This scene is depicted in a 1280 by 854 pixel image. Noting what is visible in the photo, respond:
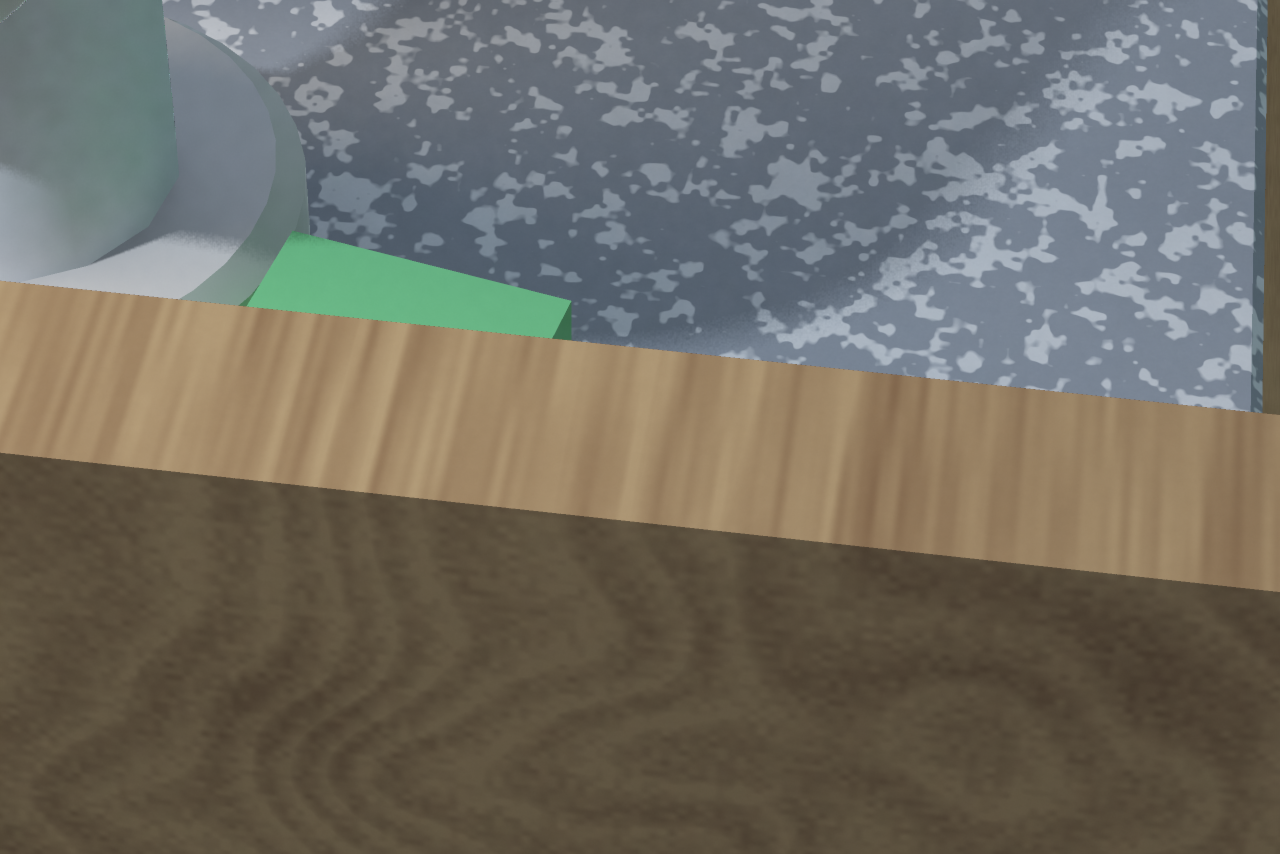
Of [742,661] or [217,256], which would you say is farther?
[217,256]

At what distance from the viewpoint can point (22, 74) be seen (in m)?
0.46

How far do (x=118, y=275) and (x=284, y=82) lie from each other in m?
0.09

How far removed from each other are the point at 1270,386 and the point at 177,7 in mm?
1141

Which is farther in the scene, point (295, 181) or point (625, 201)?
point (625, 201)

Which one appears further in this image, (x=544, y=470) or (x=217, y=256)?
(x=217, y=256)

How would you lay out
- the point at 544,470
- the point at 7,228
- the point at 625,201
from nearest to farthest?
the point at 544,470 → the point at 7,228 → the point at 625,201

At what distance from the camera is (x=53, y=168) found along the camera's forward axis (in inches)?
18.64

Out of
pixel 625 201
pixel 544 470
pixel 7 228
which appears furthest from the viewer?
pixel 625 201

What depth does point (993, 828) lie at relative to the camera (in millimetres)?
310

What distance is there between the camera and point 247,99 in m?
0.51

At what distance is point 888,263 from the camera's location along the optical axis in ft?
1.78

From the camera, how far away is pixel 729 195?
0.55 metres

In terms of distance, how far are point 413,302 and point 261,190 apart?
0.04 m

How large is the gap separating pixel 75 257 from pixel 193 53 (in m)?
0.05

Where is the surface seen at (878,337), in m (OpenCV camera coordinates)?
(0.036, -0.013, 0.530)

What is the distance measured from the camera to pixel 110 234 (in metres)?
0.49

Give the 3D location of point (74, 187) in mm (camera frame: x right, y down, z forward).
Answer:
(-77, -32, 477)

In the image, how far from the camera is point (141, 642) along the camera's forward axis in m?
0.31

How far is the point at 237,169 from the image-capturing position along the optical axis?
0.50 meters

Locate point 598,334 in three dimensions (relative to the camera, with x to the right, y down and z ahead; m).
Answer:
(-0.006, -0.014, 0.530)

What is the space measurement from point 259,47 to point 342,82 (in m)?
0.02

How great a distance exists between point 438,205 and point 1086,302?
0.333 feet
